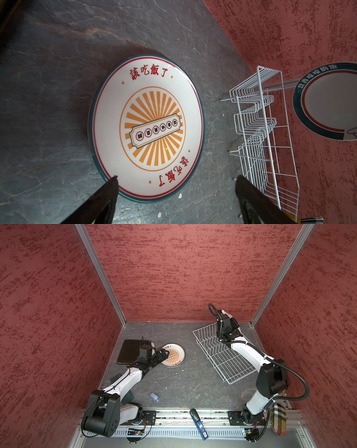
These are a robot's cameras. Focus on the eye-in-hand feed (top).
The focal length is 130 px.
With the gripper as reference, the sunburst plate at [146, 126] sits to the left.
In this image, the depth of the sunburst plate at [146, 126] is roughly twenty centimetres.
